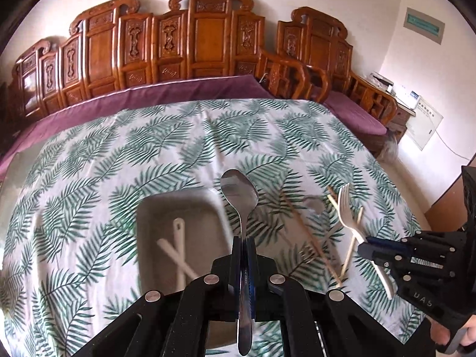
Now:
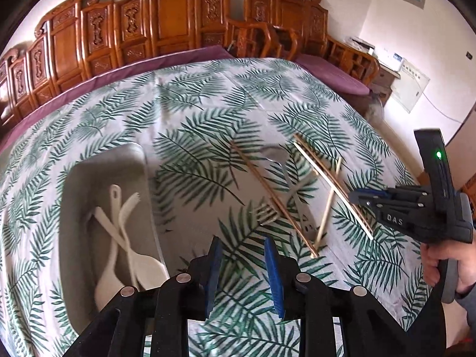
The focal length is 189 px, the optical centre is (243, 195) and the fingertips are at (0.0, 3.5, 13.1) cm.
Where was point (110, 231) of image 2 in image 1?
[177, 260]
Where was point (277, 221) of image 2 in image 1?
[315, 259]
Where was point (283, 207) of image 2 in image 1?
[319, 249]
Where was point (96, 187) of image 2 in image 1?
[156, 217]
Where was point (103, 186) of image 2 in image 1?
[164, 216]
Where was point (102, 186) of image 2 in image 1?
[163, 216]
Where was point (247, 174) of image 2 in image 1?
[293, 220]
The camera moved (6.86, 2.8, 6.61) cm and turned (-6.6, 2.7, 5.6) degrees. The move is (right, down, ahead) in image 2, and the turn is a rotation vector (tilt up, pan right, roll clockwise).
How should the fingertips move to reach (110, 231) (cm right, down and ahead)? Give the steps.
Match in image 1: (177, 260)
Lens distortion: too large to triangulate
Depth by eye ≈ 17.9 cm
Right of the camera ≈ -15.6 cm
Down from the camera ≈ 4.2 cm
From the fingertips = (right, down, depth) − fingertips = (-15.6, 4.2, 17.9) − (0.0, 3.5, 13.1) = (-15.6, 0.7, 4.8) cm
If I closed now, would that point be between the fingertips? no
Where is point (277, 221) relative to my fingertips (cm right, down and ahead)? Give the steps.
Match in image 1: (315, 259)
Lens distortion: too large to triangulate
Depth by eye ≈ 22.5 cm
Right of the camera = (x − centre x) × depth ÷ focal length = (277 − 243) × 22.5 ÷ 189 = 4.0 cm
Down from the camera = (y − centre y) × depth ÷ focal length = (221 − 195) × 22.5 ÷ 189 = 3.1 cm
From the fingertips = (right, down, depth) − fingertips = (4.0, 3.1, 22.5) − (0.0, 3.5, 13.1) = (4.0, -0.4, 9.4) cm
If I closed now, would that point be between the fingertips? no
